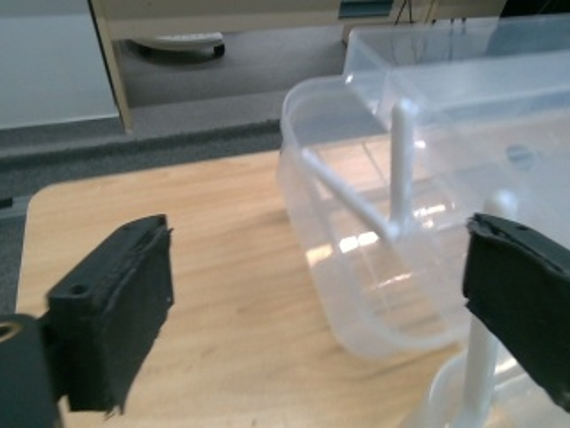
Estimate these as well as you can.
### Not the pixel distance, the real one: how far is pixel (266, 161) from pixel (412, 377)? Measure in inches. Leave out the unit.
10.0

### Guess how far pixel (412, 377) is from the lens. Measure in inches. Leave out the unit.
11.0

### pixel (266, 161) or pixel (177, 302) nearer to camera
pixel (177, 302)

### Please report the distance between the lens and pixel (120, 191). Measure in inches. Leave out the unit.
14.7

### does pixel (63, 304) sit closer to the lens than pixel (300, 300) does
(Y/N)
Y

